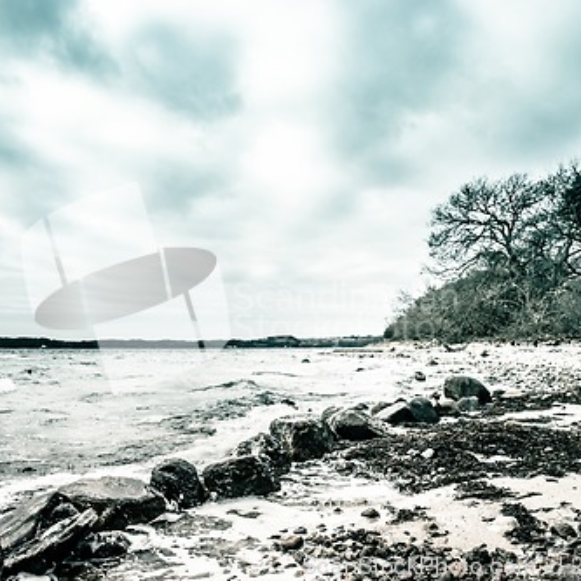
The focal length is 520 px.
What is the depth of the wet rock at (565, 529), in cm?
290.9
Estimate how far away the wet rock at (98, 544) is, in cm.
338.7
